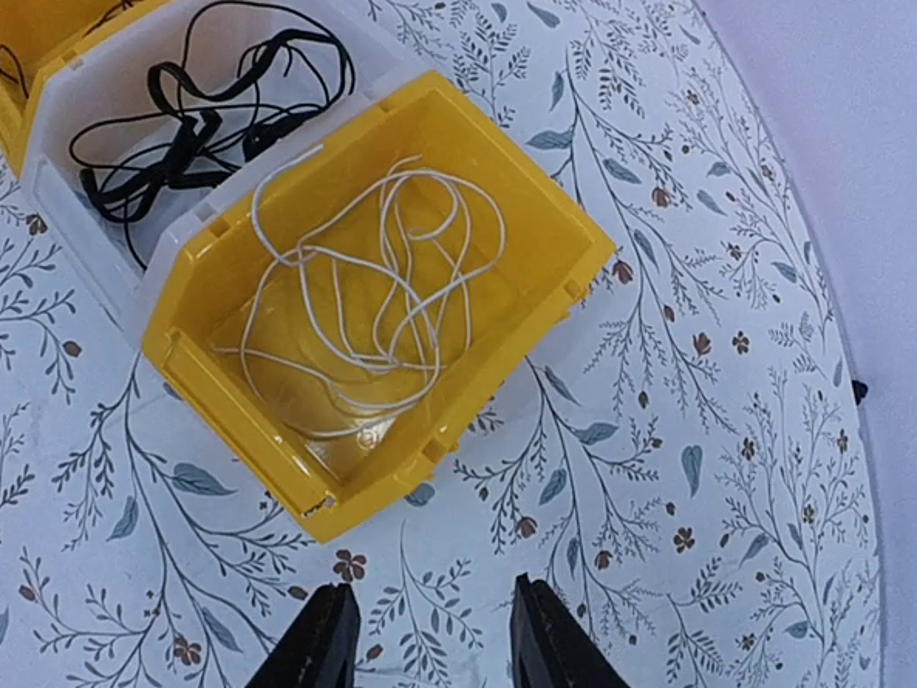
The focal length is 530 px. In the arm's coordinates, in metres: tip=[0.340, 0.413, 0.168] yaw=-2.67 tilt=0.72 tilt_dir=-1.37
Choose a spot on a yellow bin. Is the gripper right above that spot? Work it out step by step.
Yellow bin: pixel (334, 484)
Where the gripper would land: (355, 522)
Offset right in the picture ≈ -0.012 m
Offset up in the picture ≈ 0.021 m
Picture right, in the arm's axes = (cos(yaw), sin(yaw)) = (cos(-2.67), sin(-2.67)) = (-0.891, -0.454)
Picture up, in the arm's axes = (-sin(yaw), cos(yaw)) = (0.454, -0.891)
Move = offset right * picture right + offset up * picture up = -0.012 * (-0.891, -0.454) + 0.021 * (0.454, -0.891) = (0.020, -0.013) m
Target = tip + move = (0.340, 0.413) + (0.020, -0.013) = (0.360, 0.400) m
Distance to move = sqrt(0.020^2 + (-0.013)^2) = 0.024 m
Lined up (within 0.02 m)? 0.024 >= 0.02, so no
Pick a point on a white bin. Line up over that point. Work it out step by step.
White bin: pixel (104, 84)
Where the gripper would land: (355, 522)
Offset right in the picture ≈ -0.136 m
Offset up in the picture ≈ 0.201 m
Picture right, in the arm's axes = (cos(yaw), sin(yaw)) = (cos(-2.67), sin(-2.67)) = (-0.891, -0.454)
Picture up, in the arm's axes = (-sin(yaw), cos(yaw)) = (0.454, -0.891)
Move = offset right * picture right + offset up * picture up = -0.136 * (-0.891, -0.454) + 0.201 * (0.454, -0.891) = (0.212, -0.117) m
Target = tip + move = (0.340, 0.413) + (0.212, -0.117) = (0.552, 0.296) m
Distance to move = sqrt(0.212^2 + (-0.117)^2) = 0.242 m
Lined up before moving (within 0.02 m)? 0.242 >= 0.02, so no
